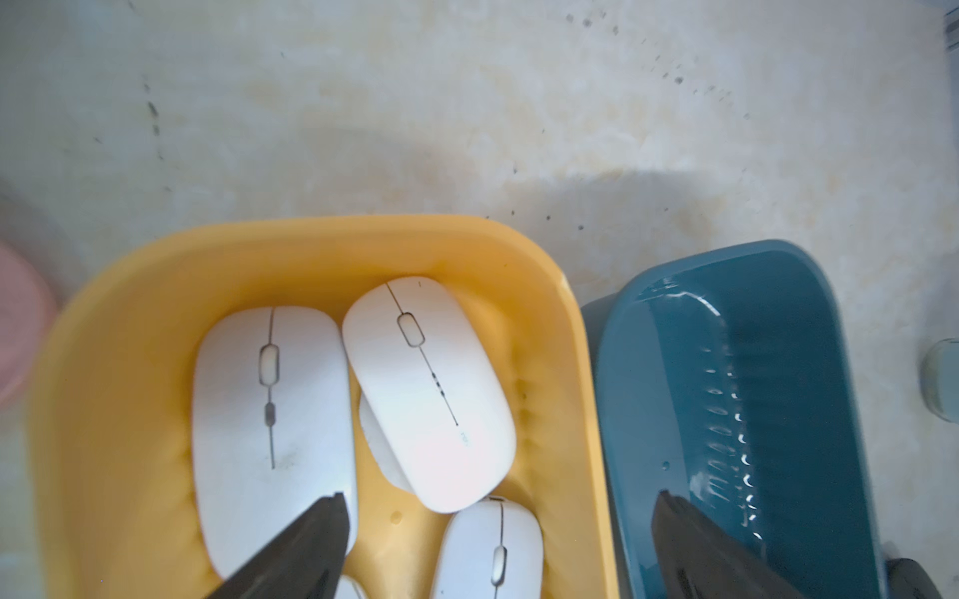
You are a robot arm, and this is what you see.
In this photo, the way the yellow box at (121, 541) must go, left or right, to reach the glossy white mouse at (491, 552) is right.
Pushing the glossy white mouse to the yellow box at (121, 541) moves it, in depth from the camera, closer
